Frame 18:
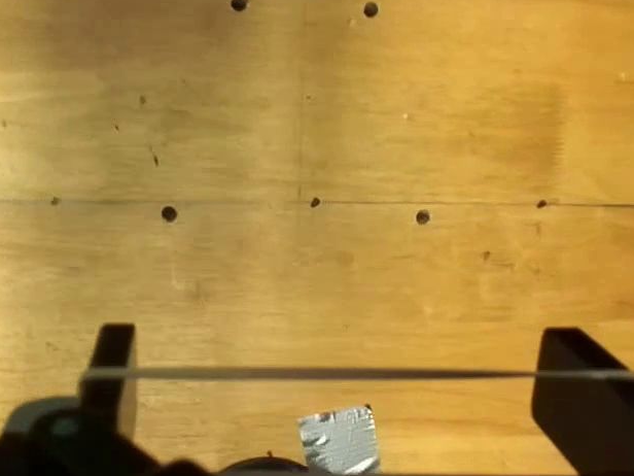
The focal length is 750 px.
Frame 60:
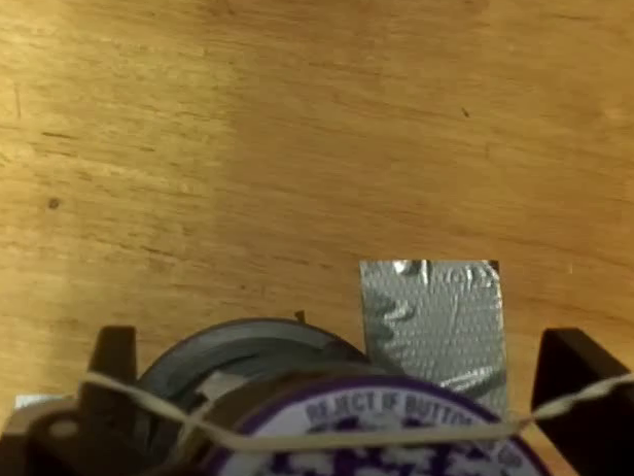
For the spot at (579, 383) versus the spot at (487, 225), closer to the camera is the spot at (579, 383).
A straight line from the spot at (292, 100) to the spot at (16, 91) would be 9.6 cm long.
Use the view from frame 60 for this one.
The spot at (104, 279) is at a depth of 24.7 cm.
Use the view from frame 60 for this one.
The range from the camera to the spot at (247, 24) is 26.7 cm.
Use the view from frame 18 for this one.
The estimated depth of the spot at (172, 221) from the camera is 44.9 cm.
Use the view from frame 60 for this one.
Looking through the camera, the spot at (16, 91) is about 25.0 cm away.
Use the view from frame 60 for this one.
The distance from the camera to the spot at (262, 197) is 26.0 cm.
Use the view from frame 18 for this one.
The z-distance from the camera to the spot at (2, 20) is 41.0 cm.
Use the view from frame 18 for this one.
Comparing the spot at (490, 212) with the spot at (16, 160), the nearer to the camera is the spot at (16, 160).
